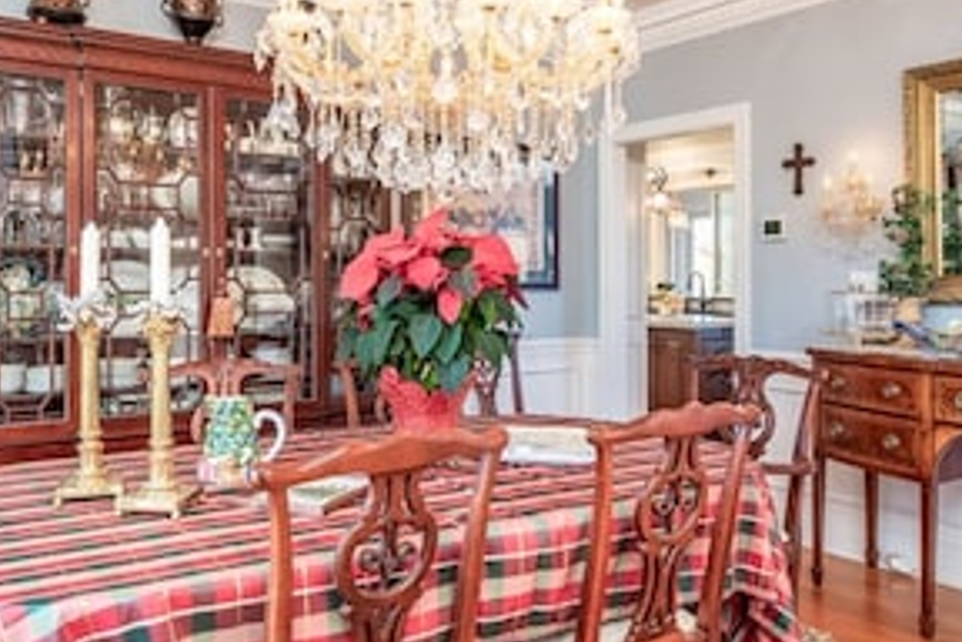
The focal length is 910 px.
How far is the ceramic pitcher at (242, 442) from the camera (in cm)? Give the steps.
Endpoints: (240, 393), (240, 489)
Actual size: about 21.5 cm
Size in pixels = 489 - 393 = 96 px
Depth = focal length * actual size / size in pixels = 910 * 21.5 / 96 = 203.8 cm
